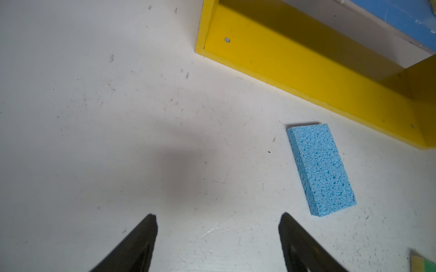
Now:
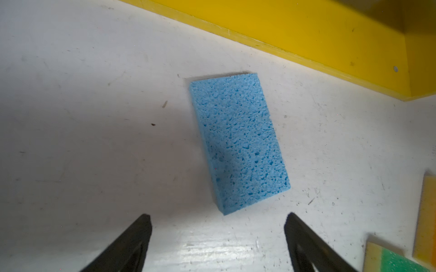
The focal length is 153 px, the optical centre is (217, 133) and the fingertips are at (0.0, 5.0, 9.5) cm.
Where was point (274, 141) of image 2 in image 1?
[343, 170]
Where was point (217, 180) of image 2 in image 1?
[314, 192]
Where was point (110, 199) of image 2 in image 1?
[250, 198]
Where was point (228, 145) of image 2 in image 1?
[317, 169]
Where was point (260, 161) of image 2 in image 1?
[336, 182]
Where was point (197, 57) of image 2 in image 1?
[289, 110]
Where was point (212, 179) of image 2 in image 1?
[306, 192]
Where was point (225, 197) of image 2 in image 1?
[320, 205]
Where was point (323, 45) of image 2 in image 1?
[363, 107]
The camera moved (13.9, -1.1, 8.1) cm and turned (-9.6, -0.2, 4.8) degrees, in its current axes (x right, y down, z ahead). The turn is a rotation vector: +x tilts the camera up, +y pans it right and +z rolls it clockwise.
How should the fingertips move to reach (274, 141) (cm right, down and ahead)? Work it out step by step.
In image 1: (343, 170)
Lens distortion: small
Corrected for the turn = (343, 170) rotated by (9.6, 0.2, -4.8) degrees = (343, 133)
Disparity in x = 343 - 274 = 69 px
Pixels from centre = 343 - 217 = 126 px
Depth = (focal length * move right - pixels from centre * move ahead) / disparity = (153 * 13.9 - 126 * 8.1) / 69 = (2126.7 - 1020.6) / 69 = 1106.1 / 69 = 16.0 cm
Right of the camera = (x - centre x) * depth / focal length = (274 - 217) * 16.0 / 153 = 6.0 cm
Down from the camera = (y - centre y) * depth / focal length = (141 - 133) * 16.0 / 153 = 0.8 cm
Offset = (right, down, depth) - fingertips = (6.0, 0.8, 16.0) - (0.0, 5.0, 9.5) = (6.0, -4.2, 6.5) cm
Is that point where the fingertips would close? no
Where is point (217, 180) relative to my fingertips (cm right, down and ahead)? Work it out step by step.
In image 1: (314, 192)
Lens distortion: small
Corrected for the turn = (314, 192) rotated by (9.6, 0.2, -4.8) degrees = (314, 156)
Disparity in x = 314 - 217 = 97 px
Pixels from centre = 314 - 217 = 97 px
Depth = (focal length * move right - pixels from centre * move ahead) / disparity = (153 * 13.9 - 97 * 8.1) / 97 = (2126.7 - 785.7) / 97 = 1341 / 97 = 13.8 cm
Right of the camera: about 0.0 cm
Down from the camera: about 4.0 cm
Offset = (right, down, depth) - fingertips = (0.0, 4.0, 13.8) - (0.0, 5.0, 9.5) = (0.0, -1.0, 4.3) cm
Is that point where the fingertips would close? no
